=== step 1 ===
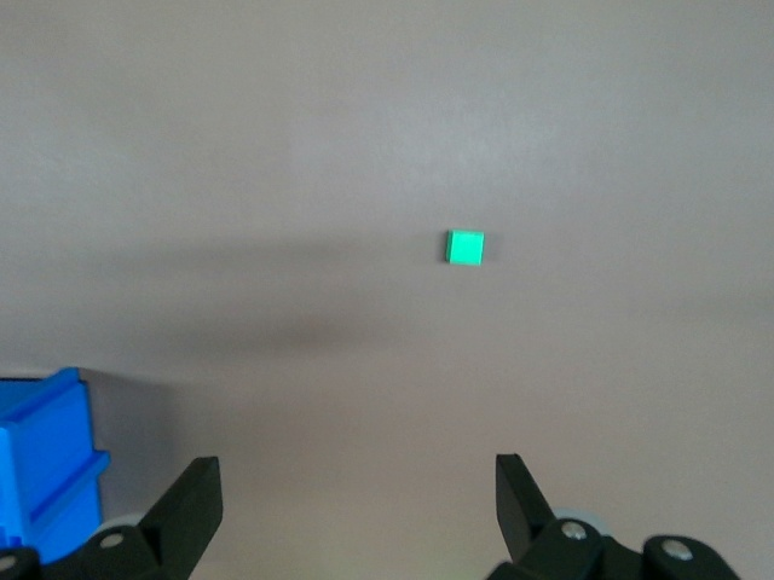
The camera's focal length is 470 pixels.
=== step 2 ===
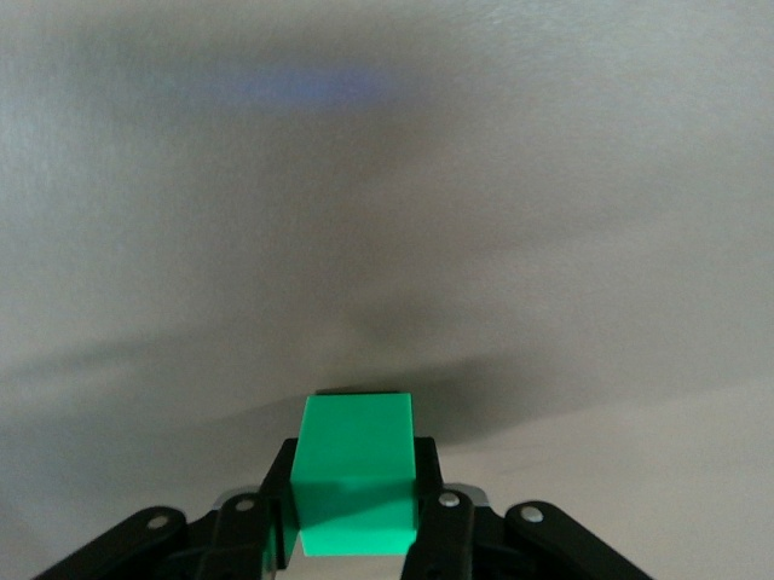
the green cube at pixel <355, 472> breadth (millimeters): 34
